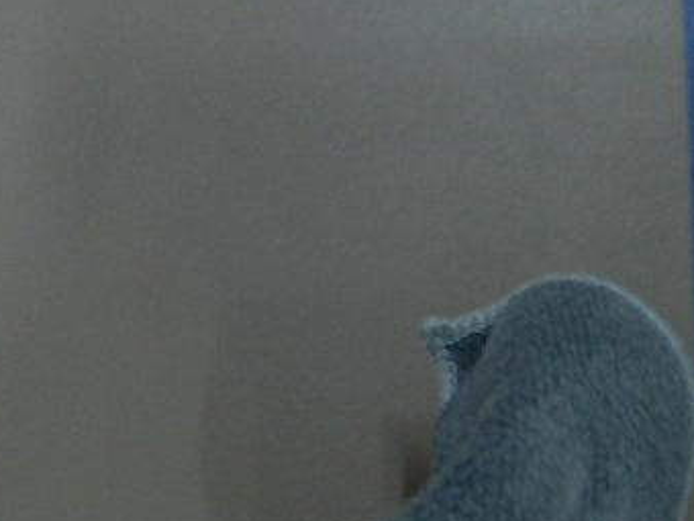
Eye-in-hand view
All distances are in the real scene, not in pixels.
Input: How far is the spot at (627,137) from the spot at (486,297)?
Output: 2.4 inches.
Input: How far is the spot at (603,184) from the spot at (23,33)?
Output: 7.3 inches.
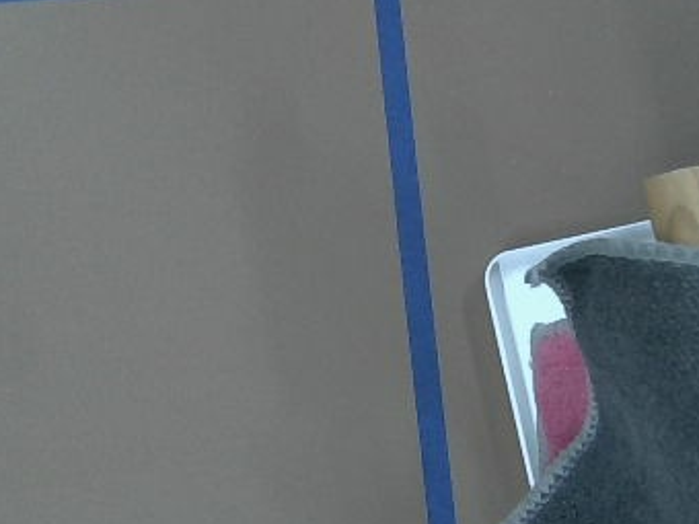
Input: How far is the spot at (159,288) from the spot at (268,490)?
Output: 3.3 inches.
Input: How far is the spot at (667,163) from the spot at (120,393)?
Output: 8.6 inches.
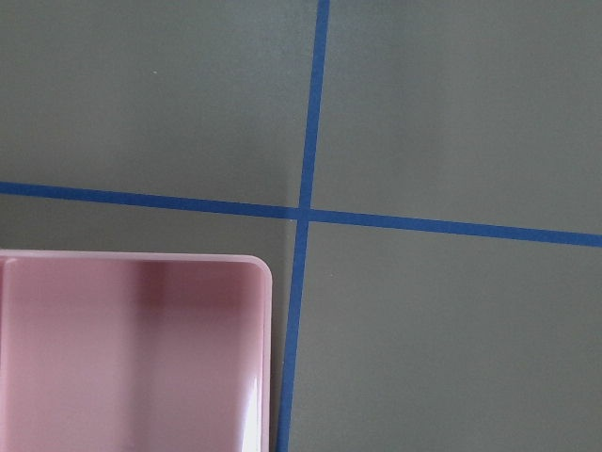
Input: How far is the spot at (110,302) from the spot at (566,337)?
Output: 15.3 inches.
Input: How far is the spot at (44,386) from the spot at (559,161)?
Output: 18.8 inches.
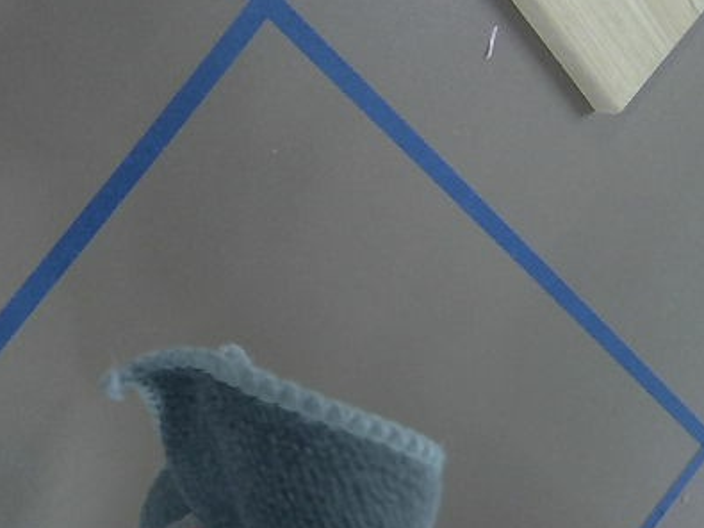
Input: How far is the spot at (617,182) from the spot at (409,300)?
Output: 5.1 inches.
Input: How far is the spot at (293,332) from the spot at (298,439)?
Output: 10.1 inches.
